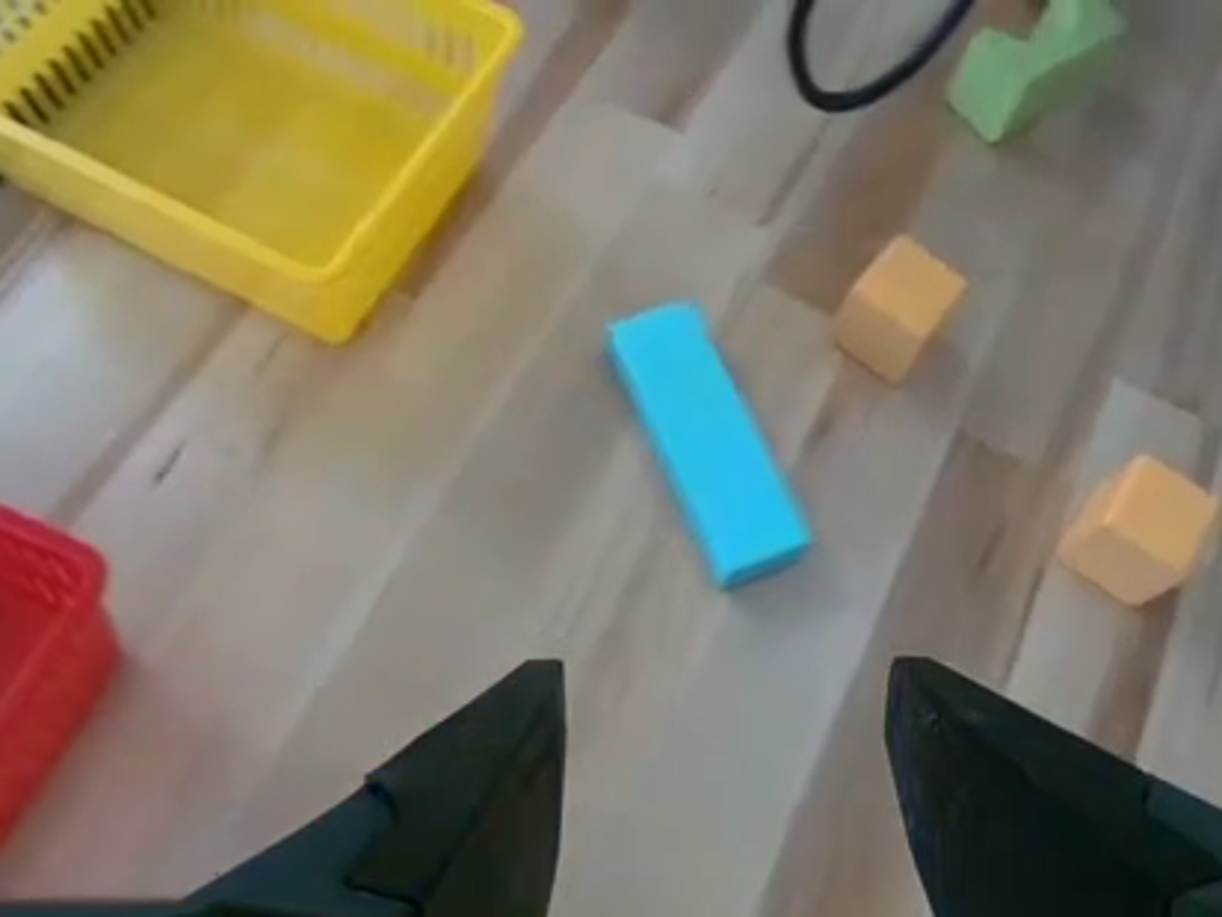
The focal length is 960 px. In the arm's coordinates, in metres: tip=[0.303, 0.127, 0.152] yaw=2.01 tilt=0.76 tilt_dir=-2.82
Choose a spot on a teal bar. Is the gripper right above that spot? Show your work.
Teal bar: at (708, 445)
Spot straight below the gripper: (627, 848)
Offset right in the image ≈ 0.024 m
Offset up in the image ≈ 0.116 m
Image right, in the arm's axes = (cos(yaw), sin(yaw)) = (cos(2.01), sin(2.01)) = (-0.425, 0.905)
Image up, in the arm's axes = (-sin(yaw), cos(yaw)) = (-0.905, -0.425)
Move = offset right × image right + offset up × image up = 0.024 × (-0.425, 0.905) + 0.116 × (-0.905, -0.425) = (-0.115, -0.028) m
Target = tip + move = (0.303, 0.127) + (-0.115, -0.028) = (0.188, 0.099) m
Length of the move = √((-0.115)² + (-0.028)²) = 0.118 m
Lined up (within 0.02 m)? 0.118 ≥ 0.02, so no
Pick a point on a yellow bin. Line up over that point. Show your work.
Yellow bin: at (205, 134)
Spot straight below the gripper: (627, 848)
Offset right in the image ≈ -0.147 m
Offset up in the image ≈ 0.231 m
Image right, in the arm's axes = (cos(yaw), sin(yaw)) = (cos(2.01), sin(2.01)) = (-0.425, 0.905)
Image up, in the arm's axes = (-sin(yaw), cos(yaw)) = (-0.905, -0.425)
Move = offset right × image right + offset up × image up = -0.147 × (-0.425, 0.905) + 0.231 × (-0.905, -0.425) = (-0.147, -0.231) m
Target = tip + move = (0.303, 0.127) + (-0.147, -0.231) = (0.156, -0.104) m
Length of the move = √((-0.147)² + (-0.231)²) = 0.274 m
Lined up before moving (within 0.02 m)? 0.274 ≥ 0.02, so no
